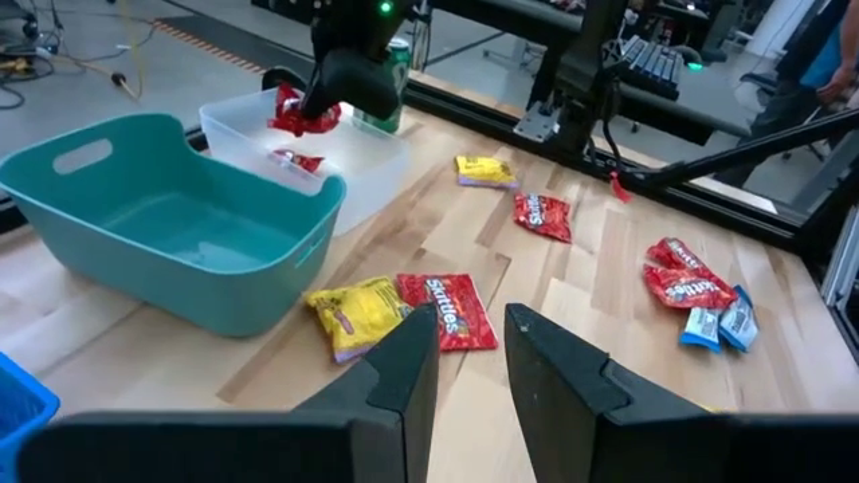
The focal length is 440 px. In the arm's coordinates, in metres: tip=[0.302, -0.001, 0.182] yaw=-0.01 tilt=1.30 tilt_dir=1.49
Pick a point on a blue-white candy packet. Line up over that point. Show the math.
Blue-white candy packet: at (738, 324)
Where the gripper would land: below the picture
Error right in the picture ≈ 0.341 m
Error up in the picture ≈ 0.222 m
Picture right, in the arm's axes = (cos(yaw), sin(yaw)) = (cos(-0.01), sin(-0.01)) = (1.000, -0.010)
Picture up, in the arm's axes = (-sin(yaw), cos(yaw)) = (0.010, 1.000)
Move = error right × picture right + error up × picture up = 0.341 × (1.000, -0.010) + 0.222 × (0.010, 1.000) = (0.343, 0.219) m
New position = tip + move = (0.302, -0.001) + (0.343, 0.219) = (0.645, 0.218) m
Distance to move = √(0.343² + 0.219²) = 0.407 m
Already lined up (within 0.02 m)? 0.407 ≥ 0.02, so no
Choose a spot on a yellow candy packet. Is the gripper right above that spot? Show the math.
Yellow candy packet: at (363, 309)
Where the gripper would land: below the picture
Error right in the picture ≈ -0.023 m
Error up in the picture ≈ 0.161 m
Picture right, in the arm's axes = (cos(yaw), sin(yaw)) = (cos(-0.01), sin(-0.01)) = (1.000, -0.010)
Picture up, in the arm's axes = (-sin(yaw), cos(yaw)) = (0.010, 1.000)
Move = error right × picture right + error up × picture up = -0.023 × (1.000, -0.010) + 0.161 × (0.010, 1.000) = (-0.021, 0.161) m
New position = tip + move = (0.302, -0.001) + (-0.021, 0.161) = (0.281, 0.160) m
Distance to move = √((-0.021)² + 0.161²) = 0.162 m
Lined up (within 0.02 m)? 0.162 ≥ 0.02, so no
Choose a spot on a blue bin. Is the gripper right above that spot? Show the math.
Blue bin: at (28, 401)
Where the gripper would land: below the picture
Error right in the picture ≈ -0.163 m
Error up in the picture ≈ 0.038 m
Picture right, in the arm's axes = (cos(yaw), sin(yaw)) = (cos(-0.01), sin(-0.01)) = (1.000, -0.010)
Picture up, in the arm's axes = (-sin(yaw), cos(yaw)) = (0.010, 1.000)
Move = error right × picture right + error up × picture up = -0.163 × (1.000, -0.010) + 0.038 × (0.010, 1.000) = (-0.163, 0.040) m
New position = tip + move = (0.302, -0.001) + (-0.163, 0.040) = (0.139, 0.039) m
Distance to move = √((-0.163)² + 0.040²) = 0.168 m
Lined up (within 0.02 m)? 0.168 ≥ 0.02, so no
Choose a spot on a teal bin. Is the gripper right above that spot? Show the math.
Teal bin: at (171, 226)
Where the gripper would land: below the picture
Error right in the picture ≈ -0.198 m
Error up in the picture ≈ 0.234 m
Picture right, in the arm's axes = (cos(yaw), sin(yaw)) = (cos(-0.01), sin(-0.01)) = (1.000, -0.010)
Picture up, in the arm's axes = (-sin(yaw), cos(yaw)) = (0.010, 1.000)
Move = error right × picture right + error up × picture up = -0.198 × (1.000, -0.010) + 0.234 × (0.010, 1.000) = (-0.196, 0.236) m
New position = tip + move = (0.302, -0.001) + (-0.196, 0.236) = (0.106, 0.235) m
Distance to move = √((-0.196)² + 0.236²) = 0.307 m
Lined up (within 0.02 m)? 0.307 ≥ 0.02, so no
